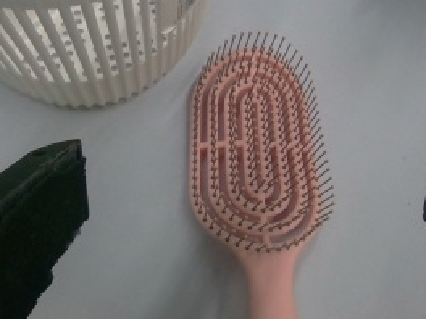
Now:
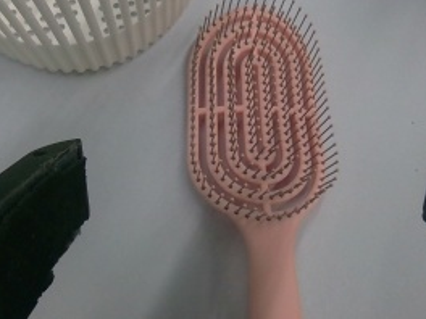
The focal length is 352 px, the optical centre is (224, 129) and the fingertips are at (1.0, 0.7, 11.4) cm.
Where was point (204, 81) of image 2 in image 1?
[206, 117]
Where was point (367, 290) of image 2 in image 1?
out of view
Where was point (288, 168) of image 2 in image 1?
[286, 201]
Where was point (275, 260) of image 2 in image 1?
[274, 291]
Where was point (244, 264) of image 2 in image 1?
[243, 295]
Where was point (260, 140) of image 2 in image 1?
[260, 174]
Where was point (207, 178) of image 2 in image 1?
[209, 210]
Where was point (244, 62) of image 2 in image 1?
[244, 99]
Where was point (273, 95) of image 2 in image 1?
[271, 131]
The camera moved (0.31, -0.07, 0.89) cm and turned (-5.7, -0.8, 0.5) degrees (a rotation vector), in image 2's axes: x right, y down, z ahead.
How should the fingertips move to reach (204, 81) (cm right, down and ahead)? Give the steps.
Same point in image 1: (206, 117)
Lens distortion: small
Without the rotation = (206, 117) rotated by (5.7, 0.8, -0.5) degrees = (211, 82)
Parallax in x = 211 − 204 = 7 px, too small to triangulate
Estimated depth ≈ 19.7 cm
Right of the camera = (x − centre x) × depth / focal length = (204 − 224) × 19.7 / 352 = -1.1 cm
Down from the camera = (y − centre y) × depth / focal length = (81 − 129) × 19.7 / 352 = -2.7 cm
Offset = (right, down, depth) − fingertips = (-1.1, -2.7, 19.7) − (1.0, 0.7, 11.4) = (-2.1, -3.4, 8.3) cm
Would the fingertips close on that exact spot? no
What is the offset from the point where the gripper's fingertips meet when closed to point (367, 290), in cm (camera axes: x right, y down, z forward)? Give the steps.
Same point in image 1: out of view, so can't triangulate
Estimated depth ≈ 17.1 cm
Right of the camera ≈ 7.0 cm
Down from the camera ≈ 8.0 cm
Offset = (right, down, depth) − fingertips = (7.0, 8.0, 17.1) − (1.0, 0.7, 11.4) = (6.0, 7.3, 5.7) cm
Would the fingertips close on that exact spot? no
